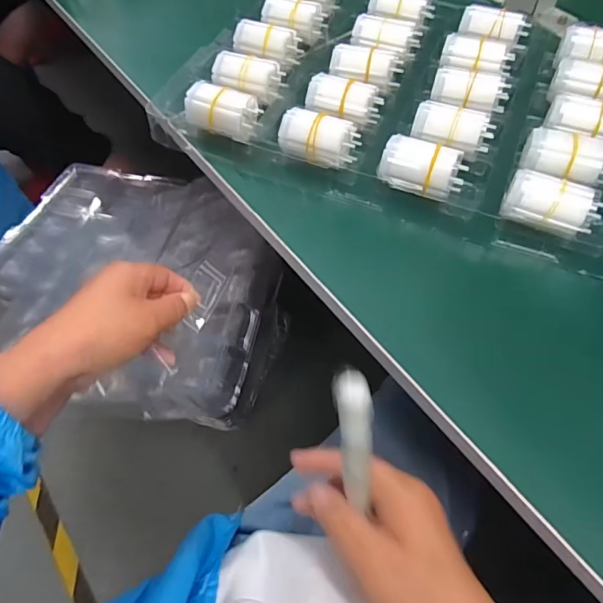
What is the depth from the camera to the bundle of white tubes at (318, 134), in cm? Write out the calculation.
Edge pixels: (279, 126), (354, 149)
Actual span across the line of sight ≈ 6.5 cm
Span in the image = √((354 - 279)² + (149 - 126)²) = 78 px
Focal length ≈ 460 px
Distance = focal length × actual span / span in the image = 460 × 6.5 / 78 = 38.3 cm
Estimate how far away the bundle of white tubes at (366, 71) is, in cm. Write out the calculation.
Edge pixels: (333, 48), (402, 72)
Actual span across the line of sight ≈ 6.7 cm
Span in the image = √((402 - 333)² + (72 - 48)²) = 73 px
Distance = focal length × actual span / span in the image = 460 × 6.7 / 73 = 42.2 cm
